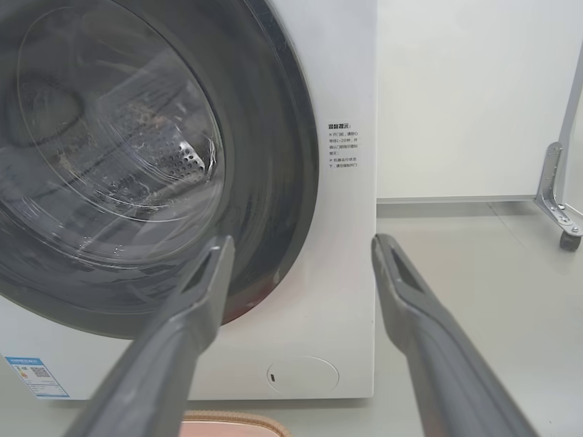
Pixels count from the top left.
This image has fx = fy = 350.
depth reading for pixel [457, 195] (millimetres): 1021
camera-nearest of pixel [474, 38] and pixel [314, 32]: pixel [314, 32]
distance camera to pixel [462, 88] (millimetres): 879
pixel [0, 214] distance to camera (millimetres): 445
